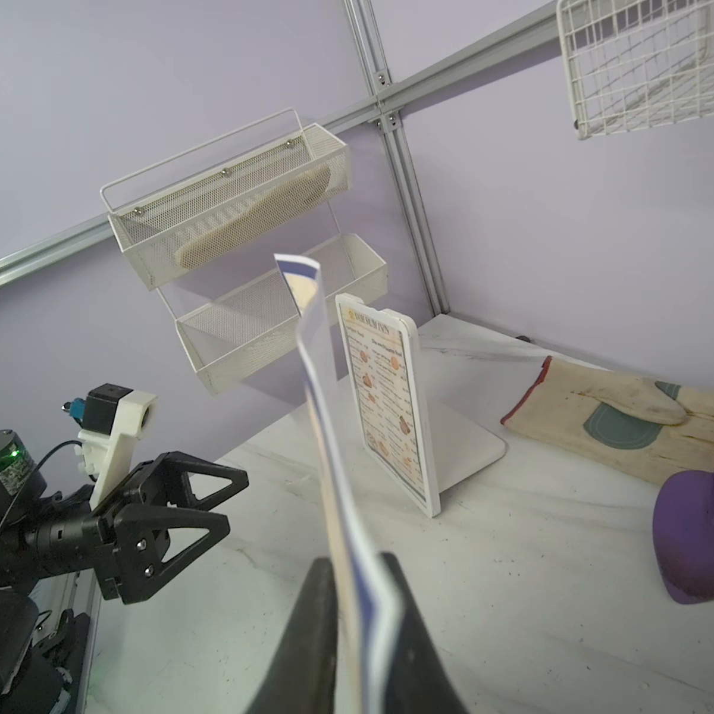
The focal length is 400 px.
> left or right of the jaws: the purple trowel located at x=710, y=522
Right.
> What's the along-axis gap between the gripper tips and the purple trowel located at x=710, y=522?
16.5 cm.
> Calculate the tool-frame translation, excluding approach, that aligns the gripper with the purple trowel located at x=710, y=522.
28.3 cm right, 16.6 cm down.
